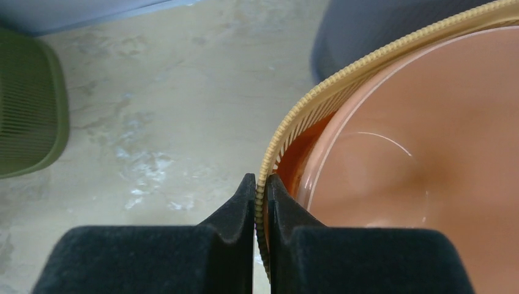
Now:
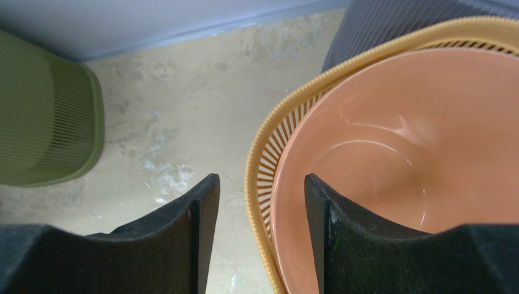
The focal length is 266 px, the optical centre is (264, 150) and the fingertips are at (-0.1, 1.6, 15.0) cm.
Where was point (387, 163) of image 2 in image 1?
[382, 154]
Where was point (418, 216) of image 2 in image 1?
[417, 214]
